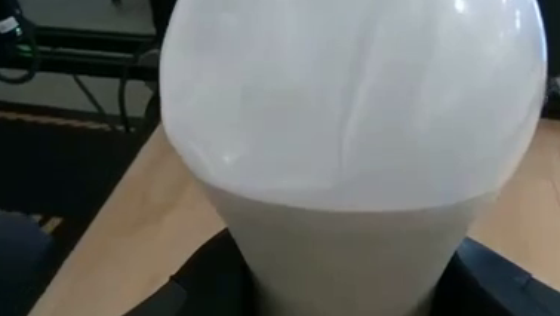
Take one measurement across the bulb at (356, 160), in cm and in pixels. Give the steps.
Real size ≈ 4.9 cm
Endpoints: (184, 160), (519, 160)
Size in pixels = 519 − 184 = 335 px
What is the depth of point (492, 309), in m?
0.067
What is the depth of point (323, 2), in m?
0.064
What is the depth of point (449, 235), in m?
0.070
